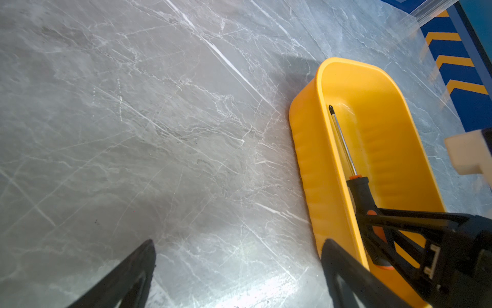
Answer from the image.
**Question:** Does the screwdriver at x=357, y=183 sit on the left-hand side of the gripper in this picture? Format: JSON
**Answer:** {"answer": false}

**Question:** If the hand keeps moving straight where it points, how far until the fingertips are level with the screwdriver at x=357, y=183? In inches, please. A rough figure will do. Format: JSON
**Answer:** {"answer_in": 5}

